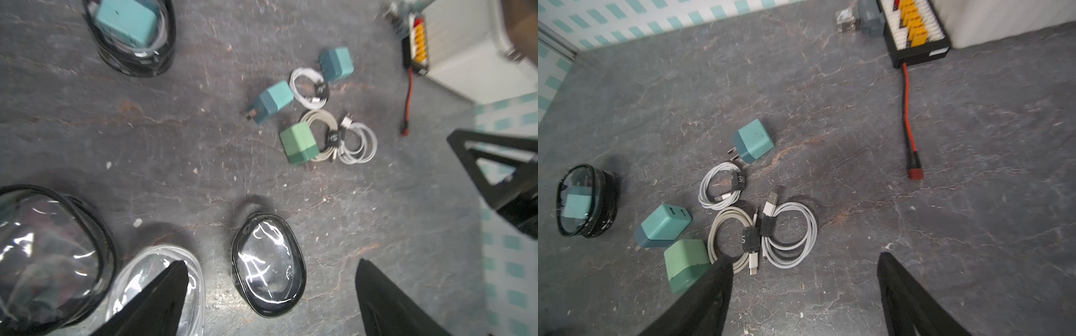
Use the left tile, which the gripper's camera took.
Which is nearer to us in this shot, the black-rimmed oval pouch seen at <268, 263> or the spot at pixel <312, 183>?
Should be the black-rimmed oval pouch seen at <268, 263>.

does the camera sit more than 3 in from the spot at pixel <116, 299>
Yep.

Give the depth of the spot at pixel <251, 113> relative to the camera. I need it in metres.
It's 0.228 m away.

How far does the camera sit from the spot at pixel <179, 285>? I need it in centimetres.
Maybe 9.2 cm.

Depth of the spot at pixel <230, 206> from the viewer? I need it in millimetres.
236 mm, roughly.

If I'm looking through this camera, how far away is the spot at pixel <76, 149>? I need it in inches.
Close to 7.1 in.

